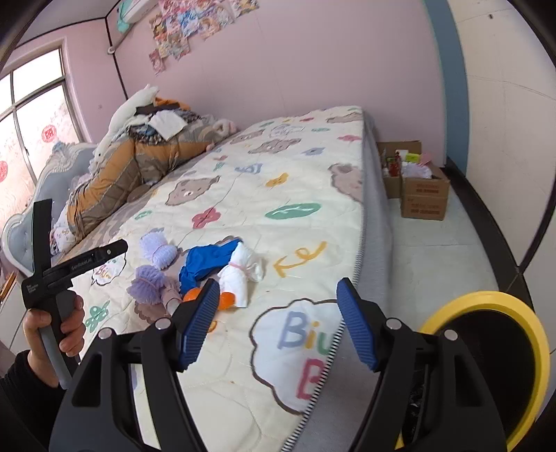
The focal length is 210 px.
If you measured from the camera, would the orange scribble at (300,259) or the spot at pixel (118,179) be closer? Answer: the orange scribble at (300,259)
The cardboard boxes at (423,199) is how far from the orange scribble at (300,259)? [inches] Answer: 41 inches
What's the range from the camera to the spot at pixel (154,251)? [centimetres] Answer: 37 centimetres
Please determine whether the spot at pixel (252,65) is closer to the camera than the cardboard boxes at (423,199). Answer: no
